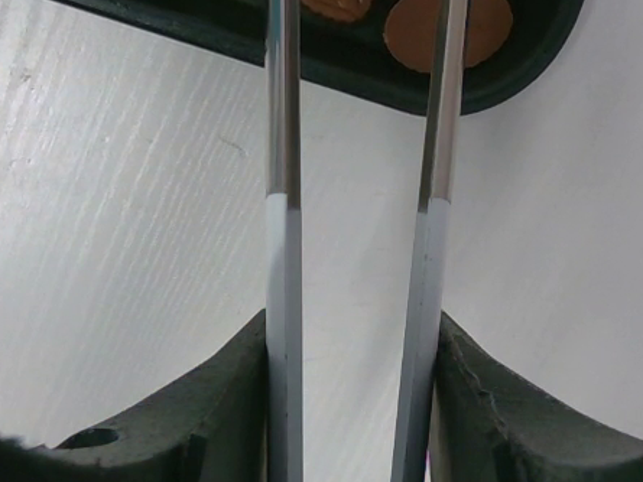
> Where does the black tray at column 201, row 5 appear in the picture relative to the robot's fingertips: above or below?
above
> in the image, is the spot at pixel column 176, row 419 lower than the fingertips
yes
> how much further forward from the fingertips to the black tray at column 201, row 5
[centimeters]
7.6
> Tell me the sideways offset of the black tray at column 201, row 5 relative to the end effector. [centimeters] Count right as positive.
-4.1
